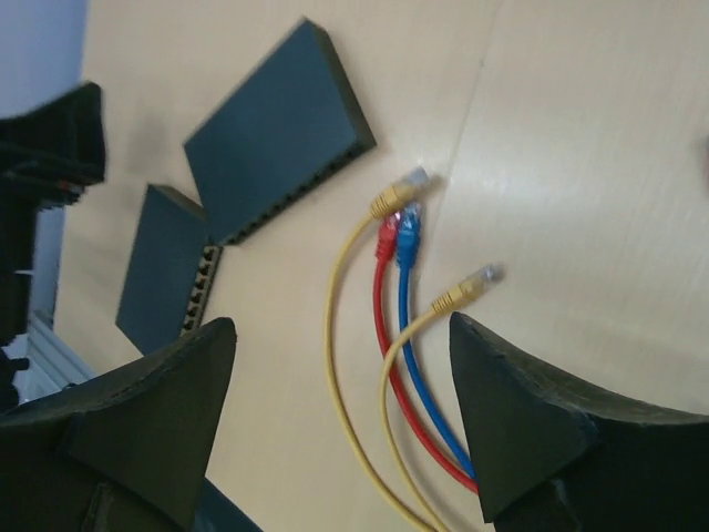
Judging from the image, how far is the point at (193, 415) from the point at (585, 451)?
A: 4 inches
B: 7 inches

A

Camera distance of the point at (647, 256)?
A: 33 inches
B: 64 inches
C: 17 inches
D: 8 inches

D

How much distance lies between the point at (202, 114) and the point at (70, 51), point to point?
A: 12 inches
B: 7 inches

A

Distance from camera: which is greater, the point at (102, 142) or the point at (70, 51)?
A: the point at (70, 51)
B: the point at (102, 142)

A

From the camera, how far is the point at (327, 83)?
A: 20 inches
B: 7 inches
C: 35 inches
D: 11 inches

D

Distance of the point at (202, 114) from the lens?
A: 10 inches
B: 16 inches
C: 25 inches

B

